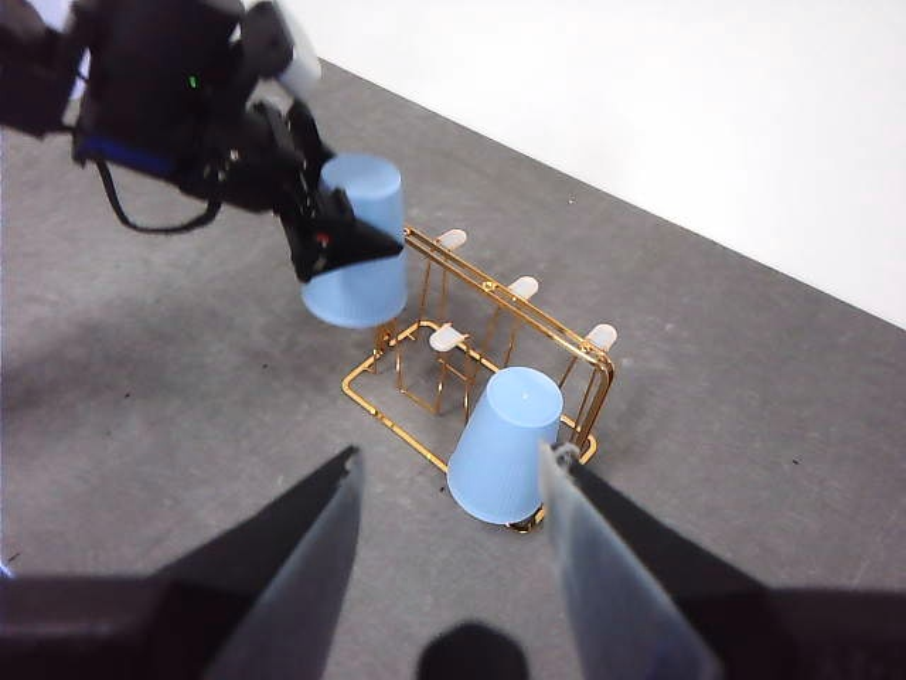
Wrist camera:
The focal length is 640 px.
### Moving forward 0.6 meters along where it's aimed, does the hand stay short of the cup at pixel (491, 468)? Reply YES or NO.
NO

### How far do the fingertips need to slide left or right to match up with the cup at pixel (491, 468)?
Right by 0.021 meters

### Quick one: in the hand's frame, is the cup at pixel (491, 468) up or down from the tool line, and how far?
Down by 0.182 meters

